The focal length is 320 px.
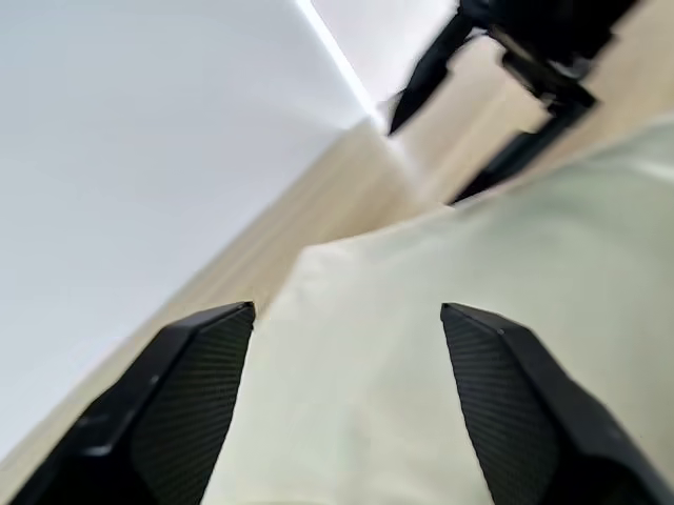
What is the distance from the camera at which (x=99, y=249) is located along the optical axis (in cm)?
57.4

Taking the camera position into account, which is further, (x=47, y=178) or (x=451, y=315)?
(x=47, y=178)

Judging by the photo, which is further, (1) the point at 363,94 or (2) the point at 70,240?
(1) the point at 363,94

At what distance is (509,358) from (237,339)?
0.068 m

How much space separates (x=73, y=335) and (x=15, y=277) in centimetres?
12.7

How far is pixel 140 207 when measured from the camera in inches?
23.81

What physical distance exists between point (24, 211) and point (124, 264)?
0.528ft

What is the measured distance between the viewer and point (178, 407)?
0.061 metres

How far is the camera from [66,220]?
0.543 metres

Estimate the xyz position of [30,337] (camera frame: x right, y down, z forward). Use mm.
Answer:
(-521, 107, 526)

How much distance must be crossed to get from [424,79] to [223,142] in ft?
1.915

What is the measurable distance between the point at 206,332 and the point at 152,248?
0.650 m

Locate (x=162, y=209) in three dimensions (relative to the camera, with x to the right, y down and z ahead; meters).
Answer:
(-0.353, -0.124, 0.626)

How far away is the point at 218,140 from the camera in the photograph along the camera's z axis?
672 mm

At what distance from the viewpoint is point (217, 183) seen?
677mm

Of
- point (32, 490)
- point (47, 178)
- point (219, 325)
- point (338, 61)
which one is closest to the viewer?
point (32, 490)

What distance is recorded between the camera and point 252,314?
0.100 metres

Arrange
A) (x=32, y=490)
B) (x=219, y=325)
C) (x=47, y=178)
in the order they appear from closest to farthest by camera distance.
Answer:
1. (x=32, y=490)
2. (x=219, y=325)
3. (x=47, y=178)

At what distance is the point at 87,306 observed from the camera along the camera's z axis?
57.2 cm

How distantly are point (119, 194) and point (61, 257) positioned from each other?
0.144m

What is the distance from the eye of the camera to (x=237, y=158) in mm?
694

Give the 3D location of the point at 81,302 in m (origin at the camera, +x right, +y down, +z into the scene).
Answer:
(-0.463, 0.052, 0.566)
